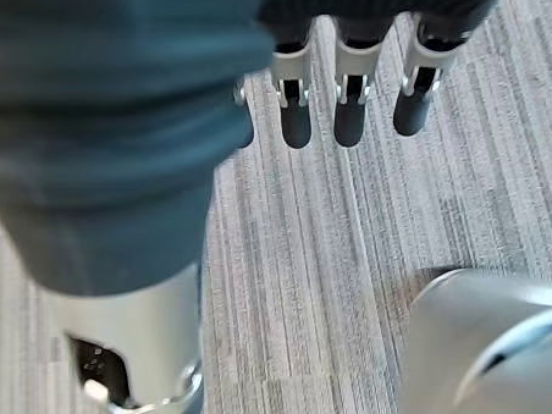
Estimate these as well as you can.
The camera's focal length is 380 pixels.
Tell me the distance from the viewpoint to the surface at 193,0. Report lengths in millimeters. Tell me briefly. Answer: The distance between the lens and the surface at 193,0 is 42 millimeters.
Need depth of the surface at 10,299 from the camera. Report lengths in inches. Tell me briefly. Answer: The camera is separated from the surface at 10,299 by 38.4 inches.
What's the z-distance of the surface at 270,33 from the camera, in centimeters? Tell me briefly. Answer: The surface at 270,33 lies at roughly 6.6 centimeters from the camera.
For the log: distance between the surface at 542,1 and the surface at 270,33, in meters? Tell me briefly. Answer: As the crow flies, the surface at 542,1 to the surface at 270,33 is 0.665 meters.
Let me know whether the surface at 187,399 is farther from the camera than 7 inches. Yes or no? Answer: no
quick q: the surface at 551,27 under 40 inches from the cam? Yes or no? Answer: yes
